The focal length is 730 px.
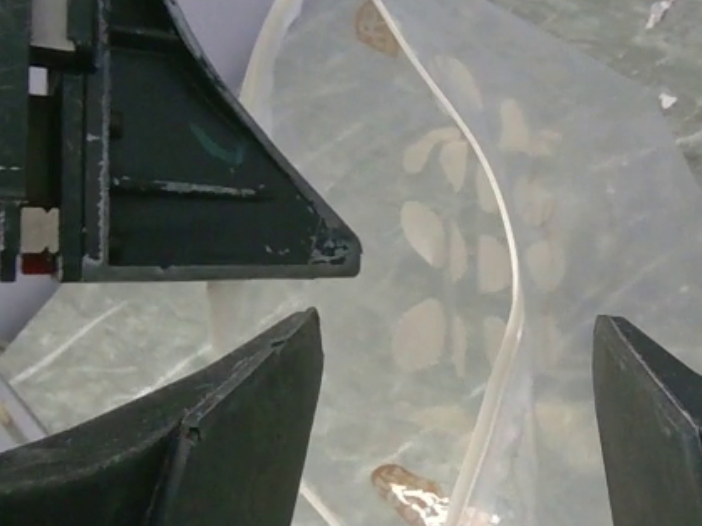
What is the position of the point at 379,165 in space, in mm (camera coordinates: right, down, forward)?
(22, -72, 537)

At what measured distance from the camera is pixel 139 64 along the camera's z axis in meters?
0.198

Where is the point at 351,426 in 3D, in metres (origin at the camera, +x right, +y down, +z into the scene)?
(0.002, 0.101, 0.463)

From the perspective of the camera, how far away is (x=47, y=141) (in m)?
0.190

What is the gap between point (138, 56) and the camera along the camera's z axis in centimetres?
19.8

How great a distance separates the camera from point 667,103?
1.492 feet

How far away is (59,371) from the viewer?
1.925ft

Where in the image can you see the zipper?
[515,273]

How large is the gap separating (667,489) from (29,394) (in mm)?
578

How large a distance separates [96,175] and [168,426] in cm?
10.4

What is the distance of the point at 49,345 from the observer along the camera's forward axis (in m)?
0.601

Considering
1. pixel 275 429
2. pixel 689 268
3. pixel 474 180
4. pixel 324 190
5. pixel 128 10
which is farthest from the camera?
pixel 324 190

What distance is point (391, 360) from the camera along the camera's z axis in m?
0.468

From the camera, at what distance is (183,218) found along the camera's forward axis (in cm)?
20.6

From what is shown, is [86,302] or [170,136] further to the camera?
[86,302]

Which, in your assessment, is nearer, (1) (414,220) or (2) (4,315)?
(1) (414,220)

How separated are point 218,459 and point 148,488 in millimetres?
19
